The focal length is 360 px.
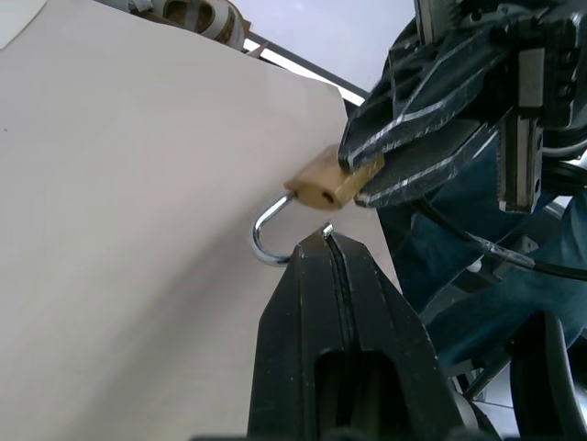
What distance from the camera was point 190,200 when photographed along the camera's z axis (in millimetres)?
299

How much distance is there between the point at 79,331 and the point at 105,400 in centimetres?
4.2

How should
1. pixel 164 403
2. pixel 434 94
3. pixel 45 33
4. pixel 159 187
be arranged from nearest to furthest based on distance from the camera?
pixel 434 94
pixel 164 403
pixel 159 187
pixel 45 33

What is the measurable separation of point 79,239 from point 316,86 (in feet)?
1.369

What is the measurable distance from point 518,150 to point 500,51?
0.124 ft

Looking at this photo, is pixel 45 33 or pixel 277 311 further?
pixel 45 33

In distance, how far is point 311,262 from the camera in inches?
3.17

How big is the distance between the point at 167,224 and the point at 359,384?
238mm

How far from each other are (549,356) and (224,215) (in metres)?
0.401

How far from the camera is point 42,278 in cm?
21.2

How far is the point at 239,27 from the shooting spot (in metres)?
0.929

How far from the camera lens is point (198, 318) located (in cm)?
23.5

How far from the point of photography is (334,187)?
91mm

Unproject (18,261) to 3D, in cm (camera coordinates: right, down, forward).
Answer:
(-16.4, 2.3, 21.3)

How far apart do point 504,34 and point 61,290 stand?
0.248 m

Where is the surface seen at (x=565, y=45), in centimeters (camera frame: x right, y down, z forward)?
(8.2, -5.4, 10.8)

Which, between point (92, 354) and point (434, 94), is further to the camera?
point (92, 354)

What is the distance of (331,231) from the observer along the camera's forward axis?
9.8 cm

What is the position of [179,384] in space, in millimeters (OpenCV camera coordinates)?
(-65, 92, 204)

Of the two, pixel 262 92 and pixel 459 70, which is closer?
pixel 459 70

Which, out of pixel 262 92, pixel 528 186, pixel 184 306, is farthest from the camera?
pixel 262 92

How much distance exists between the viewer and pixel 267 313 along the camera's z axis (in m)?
0.068

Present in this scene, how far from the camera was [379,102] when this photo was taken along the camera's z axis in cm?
10.1
